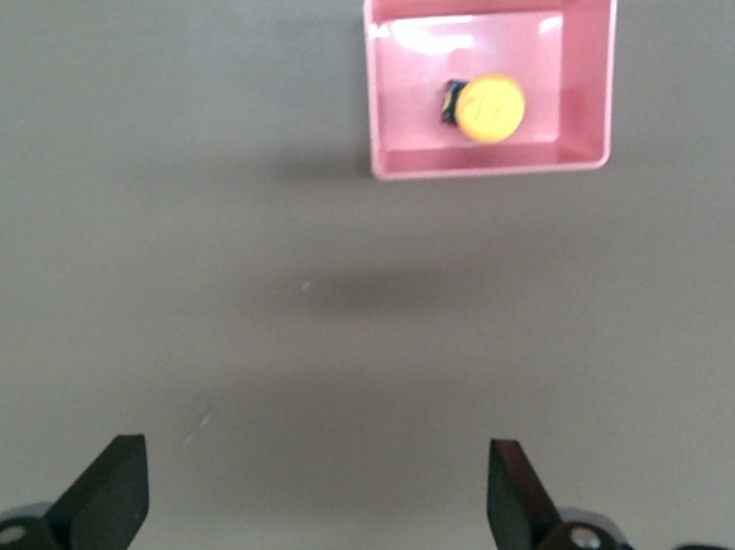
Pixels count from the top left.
> Where the pink bin seen at (x=388, y=92) currently is, that's where the yellow button seen at (x=490, y=107) should go; what's the move in the camera's left/right, up/down and forward/back directions? In millimeters, please.
55 mm to the left / 28 mm up / 75 mm forward.
> Is the yellow button seen at (x=490, y=107) too wide relative to a 80 mm gripper opening? Yes or no?
No.
